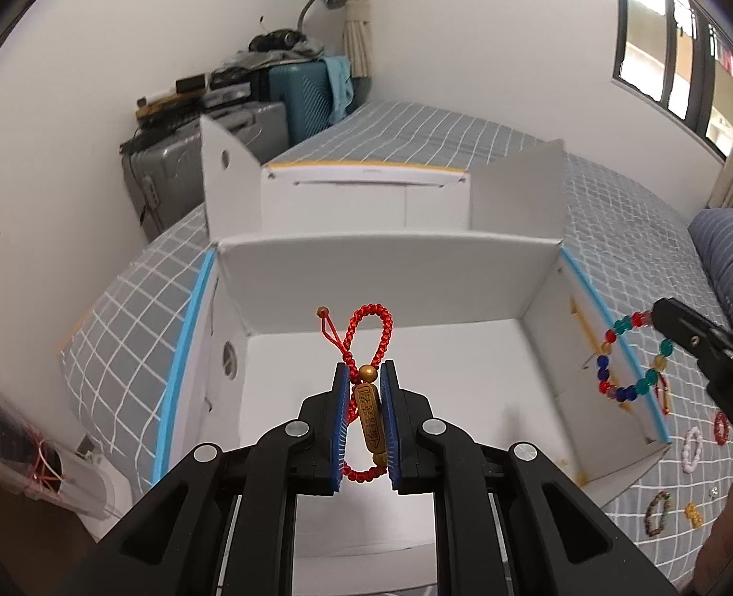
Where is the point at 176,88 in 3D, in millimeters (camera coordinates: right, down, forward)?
(-498, -557, 512)

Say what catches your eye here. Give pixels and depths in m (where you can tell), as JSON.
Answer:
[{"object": "red cord bracelet", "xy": [365, 342]}, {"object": "open cardboard box", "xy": [390, 270], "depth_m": 0.258}, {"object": "grey checked bed", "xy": [606, 202], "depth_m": 0.677}]

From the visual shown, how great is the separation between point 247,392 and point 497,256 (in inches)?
10.57

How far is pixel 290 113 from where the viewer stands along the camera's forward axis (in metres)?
0.76

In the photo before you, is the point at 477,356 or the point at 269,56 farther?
the point at 269,56

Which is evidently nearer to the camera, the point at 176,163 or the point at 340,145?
the point at 176,163

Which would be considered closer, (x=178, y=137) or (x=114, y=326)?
(x=114, y=326)

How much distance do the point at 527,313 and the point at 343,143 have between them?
69.4 cm

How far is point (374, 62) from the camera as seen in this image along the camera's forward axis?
937 mm

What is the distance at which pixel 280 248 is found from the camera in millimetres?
226

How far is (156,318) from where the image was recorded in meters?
0.29

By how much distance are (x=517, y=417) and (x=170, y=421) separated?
11.36 inches

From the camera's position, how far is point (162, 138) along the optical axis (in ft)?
1.61

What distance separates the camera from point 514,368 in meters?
0.29

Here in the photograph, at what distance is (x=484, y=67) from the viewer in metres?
0.80

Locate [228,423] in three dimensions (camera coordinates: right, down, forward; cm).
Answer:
(-11.3, 10.2, 20.7)

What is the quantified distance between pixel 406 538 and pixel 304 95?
101.4 centimetres

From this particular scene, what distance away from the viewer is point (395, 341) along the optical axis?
0.31 metres
